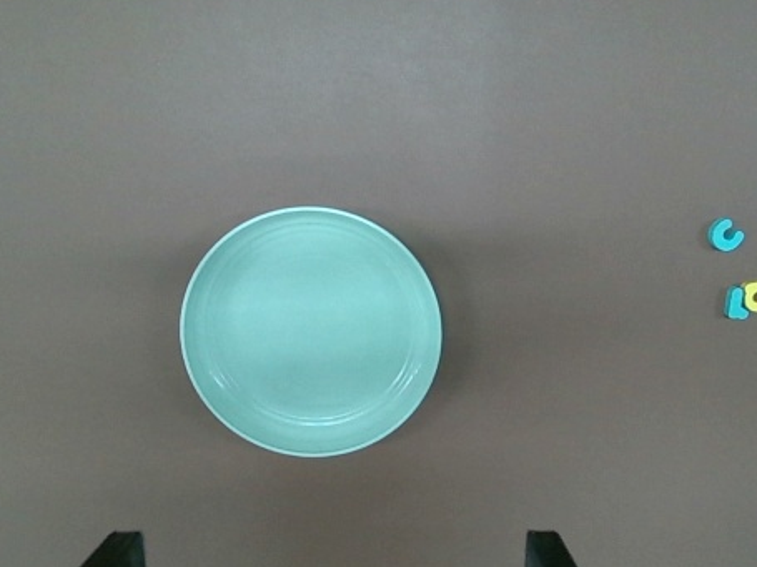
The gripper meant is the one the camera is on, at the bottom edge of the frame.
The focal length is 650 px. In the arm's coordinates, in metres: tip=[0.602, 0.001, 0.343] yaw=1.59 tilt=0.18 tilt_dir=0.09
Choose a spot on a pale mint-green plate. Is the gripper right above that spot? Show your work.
Pale mint-green plate: pixel (311, 326)
Where the gripper would land: (357, 263)
Offset right in the image ≈ -0.037 m
Offset up in the image ≈ -0.049 m
Image right, in the arm's axes = (cos(yaw), sin(yaw)) = (cos(1.59), sin(1.59)) = (-0.019, 1.000)
Image up, in the arm's axes = (-sin(yaw), cos(yaw)) = (-1.000, -0.019)
Move = offset right × image right + offset up × image up = -0.037 × (-0.019, 1.000) + (-0.049) × (-1.000, -0.019) = (0.050, -0.036) m
Goal = tip + move = (0.602, 0.001) + (0.050, -0.036) = (0.652, -0.035) m
Distance to move = √(0.050² + (-0.036)²) = 0.062 m
Lined up (within 0.02 m)? 0.062 ≥ 0.02, so no
